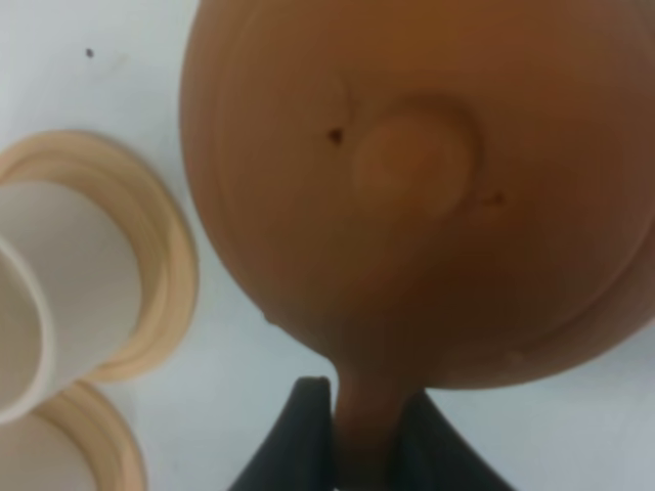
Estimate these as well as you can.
What is the depth value of the surface at 42,172?
=> approximately 6.4 inches
Taking 9 inches as the threshold, is the surface at 486,453 beyond it from the camera? (Y/N)
=> N
Can you tell how far the surface at 75,138 is from the camera?
=> approximately 6.4 inches
distance from camera to the surface at 168,374?
=> approximately 6.9 inches
The surface at 188,360 is it farther from camera than the surface at 425,470? (Y/N)
=> Y
How far away from the viewer does the surface at 423,119 sit?
=> approximately 3.9 inches
How far apart, point to point, are the surface at 425,470 and the surface at 188,360?
=> approximately 4.1 inches
